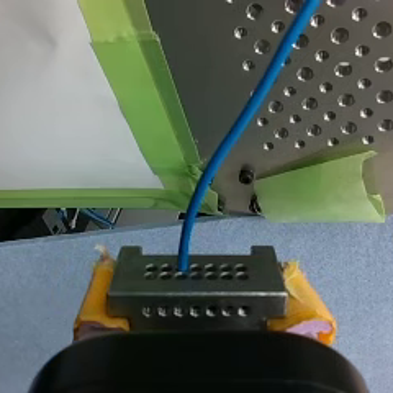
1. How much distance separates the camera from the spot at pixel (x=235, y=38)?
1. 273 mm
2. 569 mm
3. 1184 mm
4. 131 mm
1.
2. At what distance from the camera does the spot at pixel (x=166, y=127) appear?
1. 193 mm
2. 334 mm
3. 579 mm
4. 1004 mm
2.
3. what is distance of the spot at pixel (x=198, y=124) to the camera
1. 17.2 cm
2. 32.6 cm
2.
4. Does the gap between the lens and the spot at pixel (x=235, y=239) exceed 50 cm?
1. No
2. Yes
1.
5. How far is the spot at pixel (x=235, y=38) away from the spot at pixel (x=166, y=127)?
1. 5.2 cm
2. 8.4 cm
2.
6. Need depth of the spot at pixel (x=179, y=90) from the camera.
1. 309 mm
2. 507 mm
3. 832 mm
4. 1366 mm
1.
